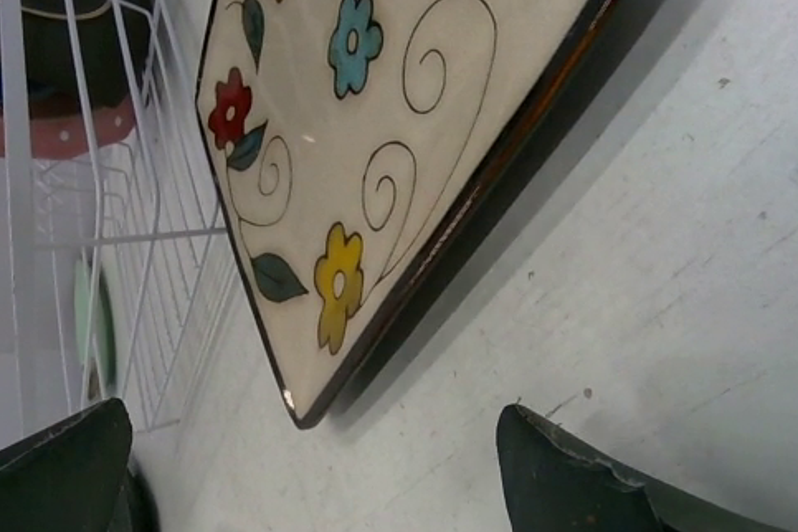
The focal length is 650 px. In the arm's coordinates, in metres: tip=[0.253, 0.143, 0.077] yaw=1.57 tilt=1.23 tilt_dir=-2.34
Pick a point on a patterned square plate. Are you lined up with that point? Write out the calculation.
Patterned square plate: at (379, 76)
Spot straight below the gripper: (526, 394)
Gap right in the picture ≈ -0.063 m
Gap up in the picture ≈ 0.094 m
Picture right, in the arm's axes = (cos(yaw), sin(yaw)) = (cos(1.57), sin(1.57)) = (0.001, 1.000)
Picture up, in the arm's axes = (-sin(yaw), cos(yaw)) = (-1.000, 0.001)
Move = gap right × picture right + gap up × picture up = -0.063 × (0.001, 1.000) + 0.094 × (-1.000, 0.001) = (-0.094, -0.063) m
Target = tip + move = (0.253, 0.143) + (-0.094, -0.063) = (0.159, 0.080) m
Length of the move = √((-0.094)² + (-0.063)²) = 0.113 m
Lined up (within 0.02 m)? 0.113 ≥ 0.02, so no
